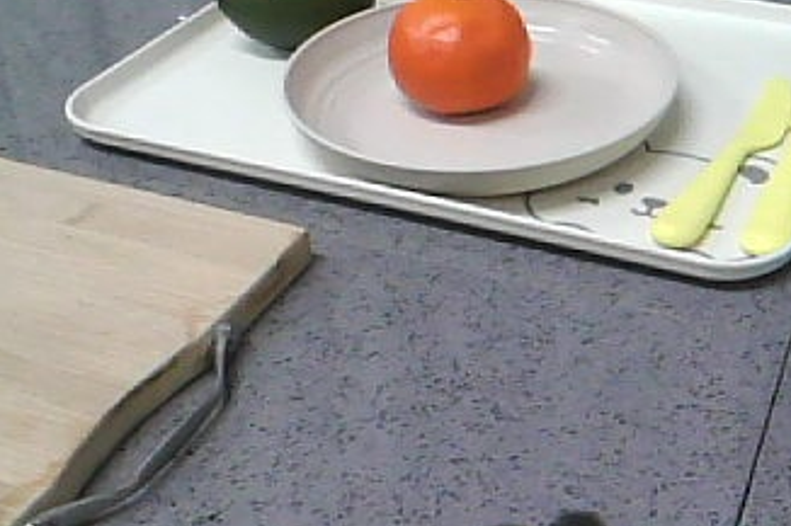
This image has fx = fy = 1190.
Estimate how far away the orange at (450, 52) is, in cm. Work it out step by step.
Physical size: about 6.9 cm
Edges: (389, 52), (530, 52)
Size in the image = 530 - 389 = 141 px
Depth = focal length * physical size / size in the image = 1190 * 6.9 / 141 = 58.2 cm
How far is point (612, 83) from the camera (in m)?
0.64
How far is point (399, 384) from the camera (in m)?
0.45
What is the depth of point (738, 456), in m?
0.42
